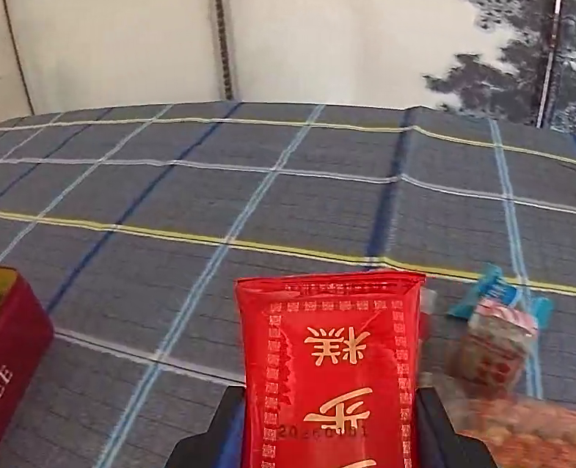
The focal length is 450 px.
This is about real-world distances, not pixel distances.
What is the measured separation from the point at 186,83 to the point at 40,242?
481mm

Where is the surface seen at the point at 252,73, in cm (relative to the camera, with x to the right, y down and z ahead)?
(-6.3, -26.6, 71.6)

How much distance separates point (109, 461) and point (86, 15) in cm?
79.8

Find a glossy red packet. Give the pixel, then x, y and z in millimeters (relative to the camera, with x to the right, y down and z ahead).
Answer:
(334, 449), at (11, 52, 100)

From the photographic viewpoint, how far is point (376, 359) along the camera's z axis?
11.9 cm

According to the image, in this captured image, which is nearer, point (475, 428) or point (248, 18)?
point (475, 428)

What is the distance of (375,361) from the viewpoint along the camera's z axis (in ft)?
0.389

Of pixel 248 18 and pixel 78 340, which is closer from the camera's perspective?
pixel 78 340

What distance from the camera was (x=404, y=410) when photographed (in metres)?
0.105

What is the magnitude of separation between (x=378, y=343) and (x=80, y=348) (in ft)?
0.706

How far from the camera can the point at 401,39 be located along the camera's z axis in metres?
0.607

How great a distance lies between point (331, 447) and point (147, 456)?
141 mm

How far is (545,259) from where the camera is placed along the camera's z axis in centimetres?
29.1

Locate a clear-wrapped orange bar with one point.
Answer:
(536, 438)

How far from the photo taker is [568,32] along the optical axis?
50.5 centimetres

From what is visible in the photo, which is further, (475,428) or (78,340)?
(78,340)

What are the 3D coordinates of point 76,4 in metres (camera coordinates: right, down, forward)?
(-0.405, -0.441, 0.710)

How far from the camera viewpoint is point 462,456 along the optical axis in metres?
0.080

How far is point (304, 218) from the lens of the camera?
35.2 centimetres

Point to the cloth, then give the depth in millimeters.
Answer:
[254,196], 385 millimeters
